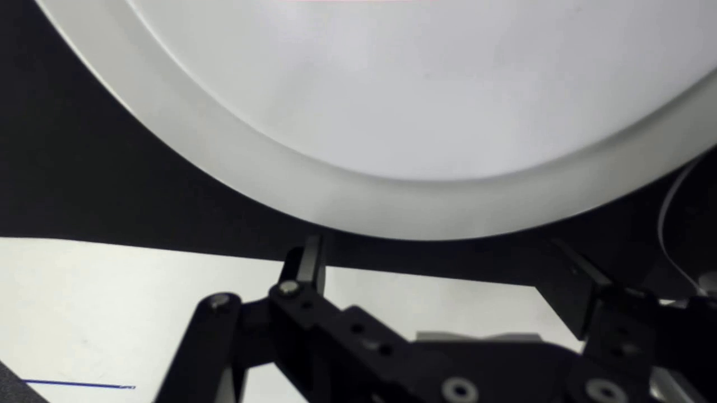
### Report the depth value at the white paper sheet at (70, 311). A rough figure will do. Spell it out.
twenty centimetres

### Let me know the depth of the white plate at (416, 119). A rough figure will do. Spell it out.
thirteen centimetres

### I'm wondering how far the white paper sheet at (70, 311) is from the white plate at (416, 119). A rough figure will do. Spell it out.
twenty centimetres

